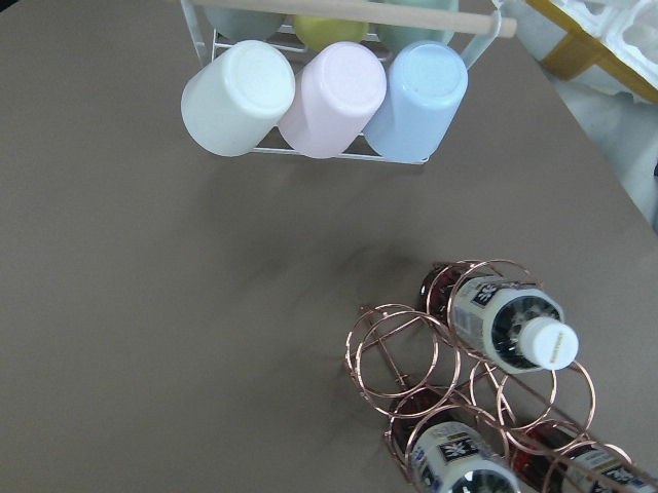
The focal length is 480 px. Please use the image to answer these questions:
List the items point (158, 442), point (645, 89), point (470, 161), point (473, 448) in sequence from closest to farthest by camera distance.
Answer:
point (473, 448)
point (158, 442)
point (470, 161)
point (645, 89)

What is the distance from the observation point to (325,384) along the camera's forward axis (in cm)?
48.2

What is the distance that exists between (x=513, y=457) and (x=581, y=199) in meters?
0.282

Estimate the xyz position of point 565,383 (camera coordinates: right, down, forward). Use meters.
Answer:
(0.253, 0.144, 0.511)

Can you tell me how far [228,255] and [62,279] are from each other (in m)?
0.159

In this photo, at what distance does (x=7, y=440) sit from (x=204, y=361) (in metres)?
0.192

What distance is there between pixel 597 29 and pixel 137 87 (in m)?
0.523

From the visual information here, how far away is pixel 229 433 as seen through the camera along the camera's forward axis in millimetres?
468

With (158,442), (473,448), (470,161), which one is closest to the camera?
(473,448)

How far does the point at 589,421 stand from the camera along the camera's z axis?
0.505m

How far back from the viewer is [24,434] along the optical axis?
1.461 feet

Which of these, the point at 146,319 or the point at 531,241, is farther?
the point at 531,241

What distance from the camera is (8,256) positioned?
0.455 metres

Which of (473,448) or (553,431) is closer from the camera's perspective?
(473,448)

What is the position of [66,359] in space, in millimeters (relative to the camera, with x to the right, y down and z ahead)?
(-251, 105, 455)

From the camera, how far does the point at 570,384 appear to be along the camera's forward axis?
512mm

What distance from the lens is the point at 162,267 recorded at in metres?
0.471

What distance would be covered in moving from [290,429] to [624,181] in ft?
1.492

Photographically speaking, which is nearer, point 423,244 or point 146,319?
point 146,319

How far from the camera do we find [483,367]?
1.642ft

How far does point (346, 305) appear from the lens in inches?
19.27

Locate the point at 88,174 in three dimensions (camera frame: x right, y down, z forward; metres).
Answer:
(-0.236, -0.074, 0.469)

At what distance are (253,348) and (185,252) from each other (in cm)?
11.7
